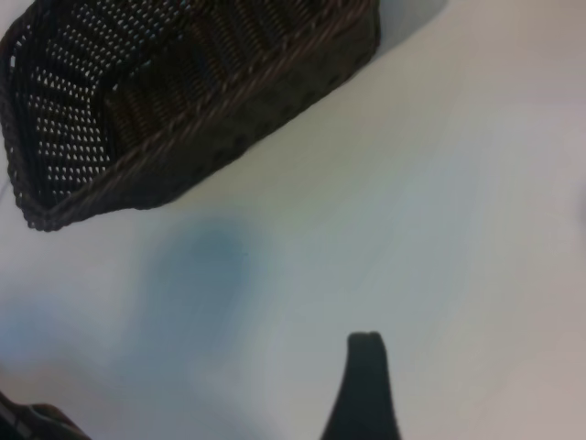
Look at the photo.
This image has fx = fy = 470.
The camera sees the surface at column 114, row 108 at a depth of 48 cm.
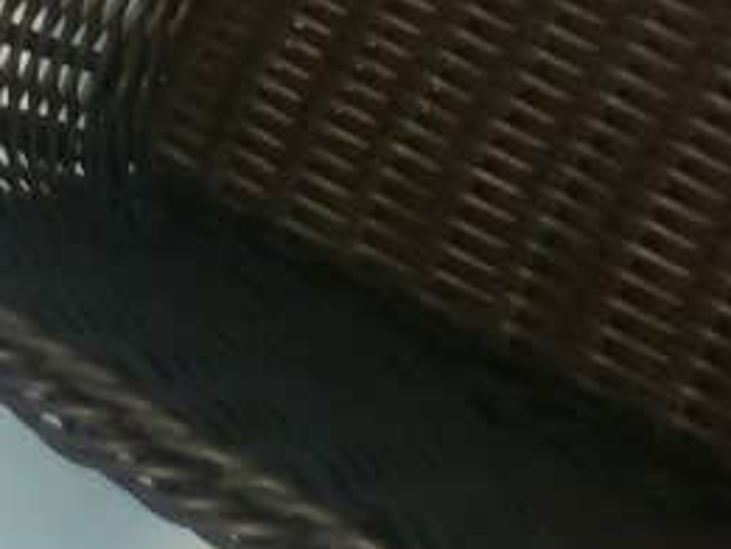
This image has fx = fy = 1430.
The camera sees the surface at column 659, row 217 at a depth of 30 cm.
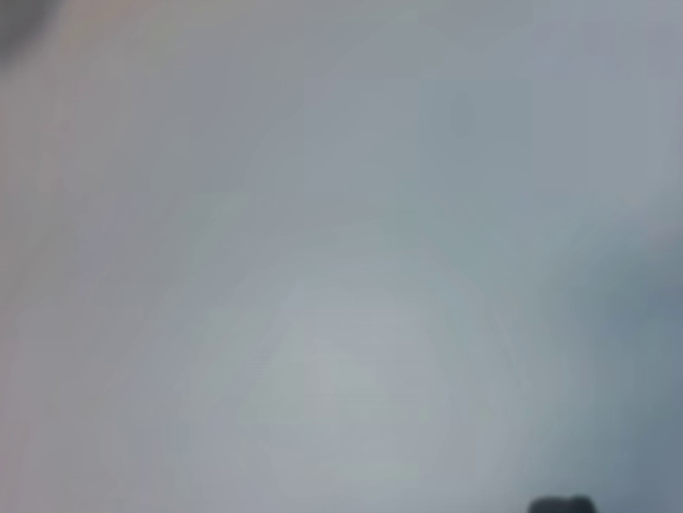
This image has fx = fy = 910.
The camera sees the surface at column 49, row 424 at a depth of 33 cm.
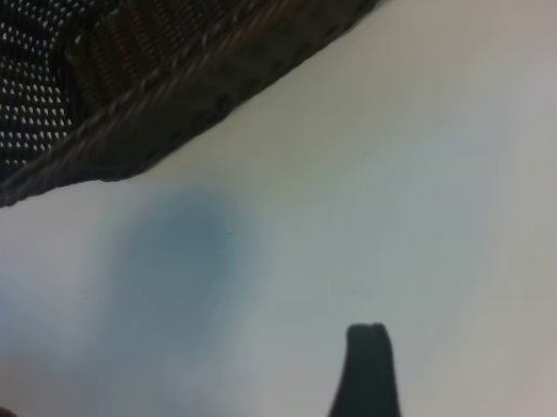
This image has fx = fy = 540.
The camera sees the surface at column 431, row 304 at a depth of 32 cm.
